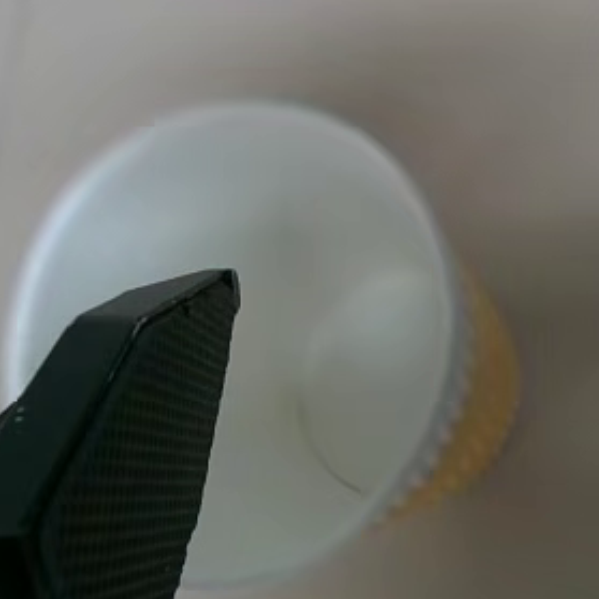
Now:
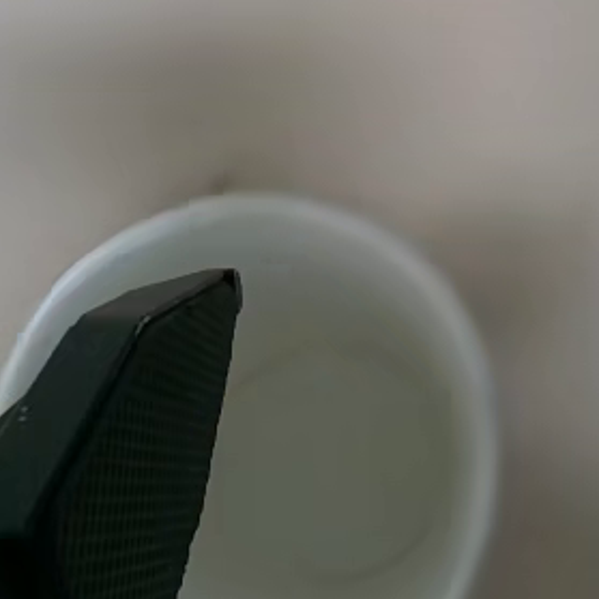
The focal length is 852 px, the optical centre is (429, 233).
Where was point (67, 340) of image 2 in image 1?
on the gripper
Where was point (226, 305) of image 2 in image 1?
on the gripper
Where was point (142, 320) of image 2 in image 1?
on the gripper
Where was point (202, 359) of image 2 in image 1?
on the gripper
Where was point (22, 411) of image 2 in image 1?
on the gripper
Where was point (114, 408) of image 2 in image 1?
on the gripper
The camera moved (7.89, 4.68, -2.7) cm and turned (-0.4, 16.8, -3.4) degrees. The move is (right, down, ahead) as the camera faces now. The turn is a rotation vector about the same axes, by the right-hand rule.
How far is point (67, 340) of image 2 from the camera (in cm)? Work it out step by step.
In image 1: it moves with the camera, so can't triangulate
Depth by eye ≈ 7.5 cm
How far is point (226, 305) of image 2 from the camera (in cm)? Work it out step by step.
In image 1: it moves with the camera, so can't triangulate
Depth by eye ≈ 10.1 cm
